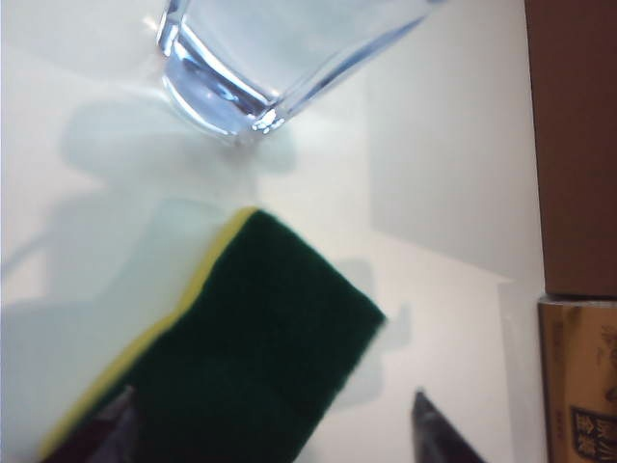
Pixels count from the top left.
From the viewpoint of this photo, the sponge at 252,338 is 6.9 in away.
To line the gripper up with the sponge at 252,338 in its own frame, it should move 0.7 in to the left and 1.7 in down.
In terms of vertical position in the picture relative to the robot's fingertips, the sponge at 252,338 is further up.
